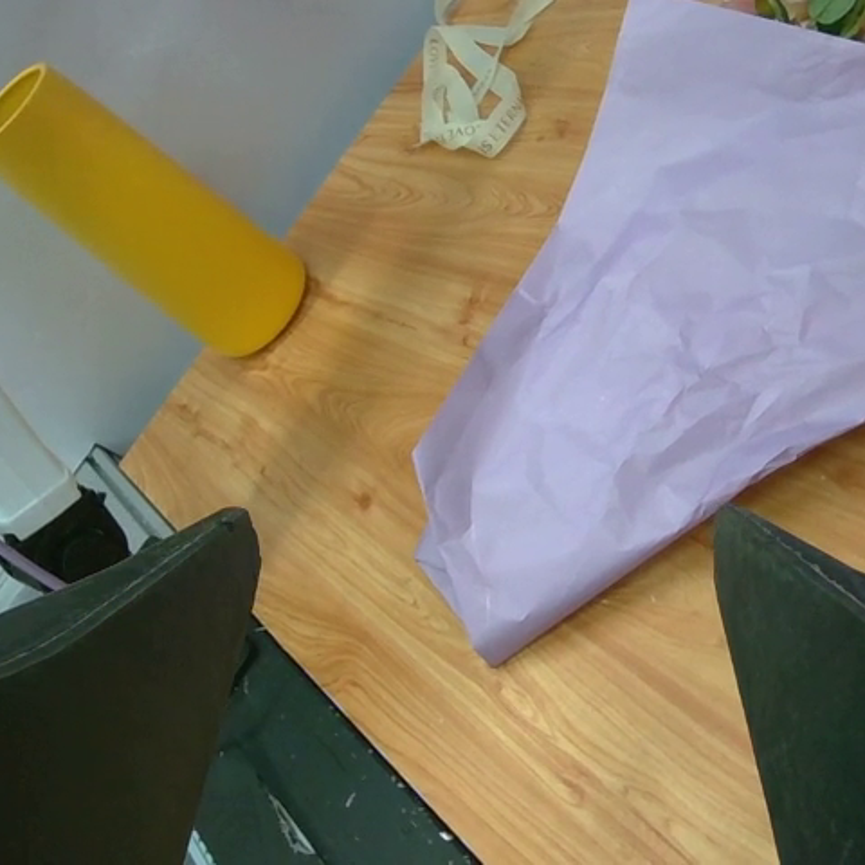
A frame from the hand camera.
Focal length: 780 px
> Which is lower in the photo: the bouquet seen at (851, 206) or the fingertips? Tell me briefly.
In the photo, the fingertips appear lower than the bouquet seen at (851, 206).
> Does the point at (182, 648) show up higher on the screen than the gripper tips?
No.
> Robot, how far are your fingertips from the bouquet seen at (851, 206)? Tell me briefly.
Estimated at 30.1 cm.
